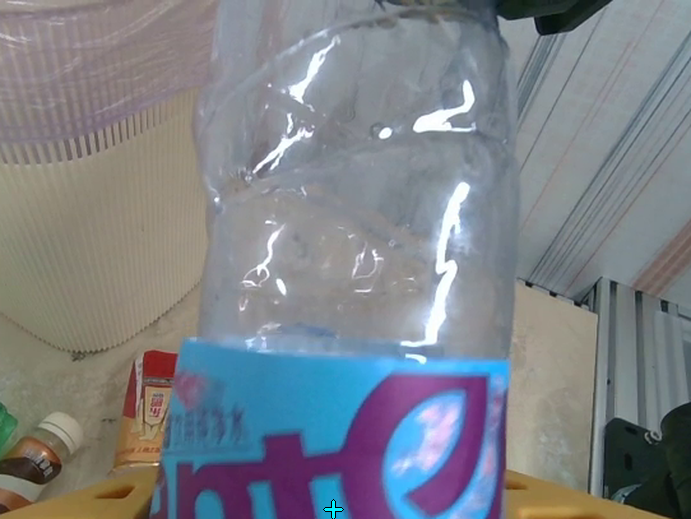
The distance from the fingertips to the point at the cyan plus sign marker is 4 centimetres.
